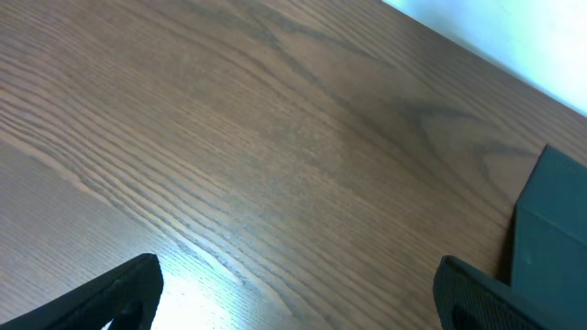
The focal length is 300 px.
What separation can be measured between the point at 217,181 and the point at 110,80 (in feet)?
0.541

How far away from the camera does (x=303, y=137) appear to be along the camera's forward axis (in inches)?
12.76

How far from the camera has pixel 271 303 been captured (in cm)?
30.6

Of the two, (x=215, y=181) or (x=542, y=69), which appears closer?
(x=215, y=181)

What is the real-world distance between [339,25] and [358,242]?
24.3 cm

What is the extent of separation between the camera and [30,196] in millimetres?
311

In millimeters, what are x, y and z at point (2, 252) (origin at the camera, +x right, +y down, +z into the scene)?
(-303, 90, 305)

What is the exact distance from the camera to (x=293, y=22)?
337 millimetres

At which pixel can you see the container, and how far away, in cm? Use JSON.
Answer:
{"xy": [550, 228], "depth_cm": 31.8}

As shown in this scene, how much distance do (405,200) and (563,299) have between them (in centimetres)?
17.3

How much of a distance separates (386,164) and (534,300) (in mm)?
182

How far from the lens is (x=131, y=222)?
0.311 meters

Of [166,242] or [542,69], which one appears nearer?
[166,242]

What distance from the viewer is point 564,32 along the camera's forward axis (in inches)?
11.56

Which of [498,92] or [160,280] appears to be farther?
[498,92]

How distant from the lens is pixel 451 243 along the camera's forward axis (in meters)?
0.317

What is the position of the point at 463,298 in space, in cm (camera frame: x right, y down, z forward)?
(4.5, 3.6, 7.9)

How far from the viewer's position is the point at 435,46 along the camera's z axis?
13.37 inches
